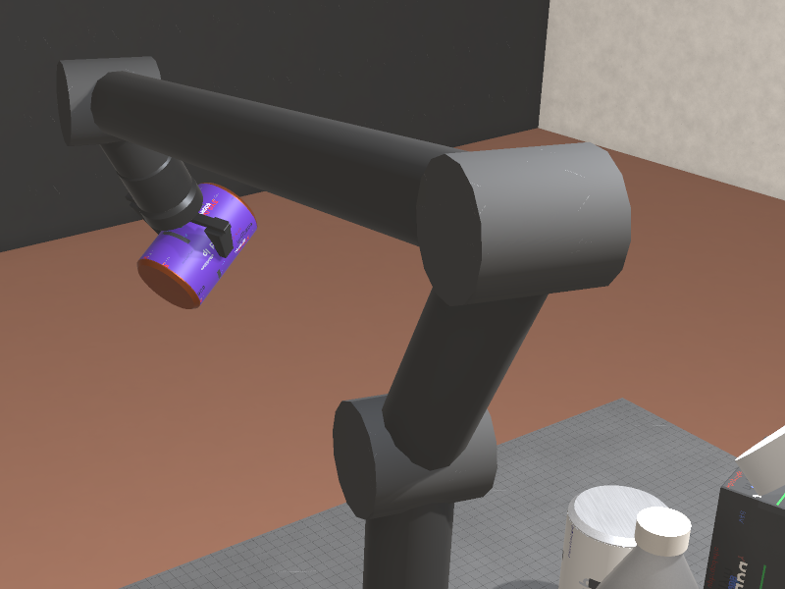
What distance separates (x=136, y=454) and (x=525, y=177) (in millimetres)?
2332

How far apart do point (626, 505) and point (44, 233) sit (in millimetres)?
3346

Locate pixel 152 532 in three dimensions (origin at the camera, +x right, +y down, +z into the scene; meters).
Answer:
(-0.482, 0.478, 2.501)

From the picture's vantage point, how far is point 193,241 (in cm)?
119.9

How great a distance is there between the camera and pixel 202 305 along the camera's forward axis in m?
3.55

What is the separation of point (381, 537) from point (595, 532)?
0.16 meters

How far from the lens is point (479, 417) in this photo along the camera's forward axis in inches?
27.79

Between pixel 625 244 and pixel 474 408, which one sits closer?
pixel 625 244

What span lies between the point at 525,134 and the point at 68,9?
224.9 cm

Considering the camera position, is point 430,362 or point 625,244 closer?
point 625,244

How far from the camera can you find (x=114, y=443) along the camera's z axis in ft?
9.25

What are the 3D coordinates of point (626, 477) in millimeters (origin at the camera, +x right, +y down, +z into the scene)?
(208, 163, 1108)

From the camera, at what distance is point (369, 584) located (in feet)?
2.58

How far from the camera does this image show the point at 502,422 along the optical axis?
298.8 cm

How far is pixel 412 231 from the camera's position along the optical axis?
2.106 feet

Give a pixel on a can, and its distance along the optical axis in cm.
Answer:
(192, 253), 119.5 cm

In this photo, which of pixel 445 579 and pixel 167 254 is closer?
pixel 445 579

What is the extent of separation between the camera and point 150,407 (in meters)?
2.98
